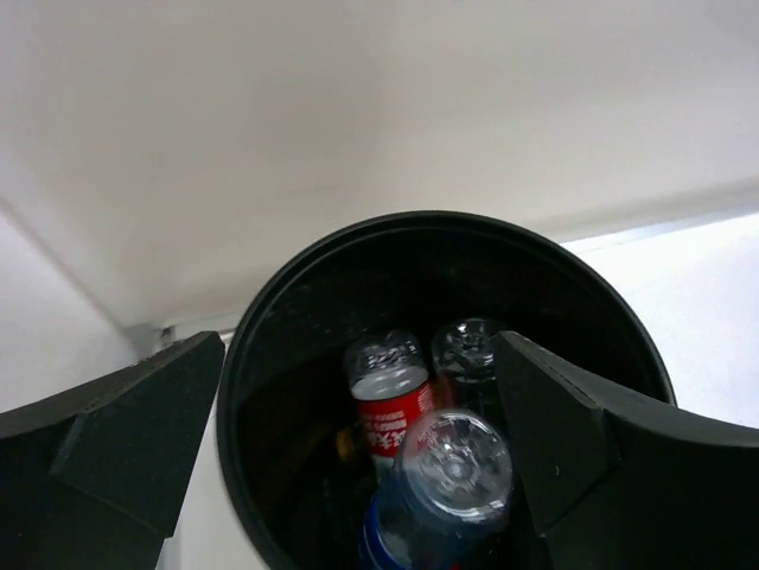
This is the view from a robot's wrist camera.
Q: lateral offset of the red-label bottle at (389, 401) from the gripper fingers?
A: 0.012 m right, more or less.
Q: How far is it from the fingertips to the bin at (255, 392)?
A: Estimated at 0.153 m.
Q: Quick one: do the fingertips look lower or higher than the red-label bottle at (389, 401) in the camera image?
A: In the camera image, the fingertips appear higher than the red-label bottle at (389, 401).
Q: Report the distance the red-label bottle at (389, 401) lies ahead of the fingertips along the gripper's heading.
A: About 0.076 m, forward only.
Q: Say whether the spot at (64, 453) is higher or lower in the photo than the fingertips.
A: In the photo, the spot at (64, 453) appears lower than the fingertips.
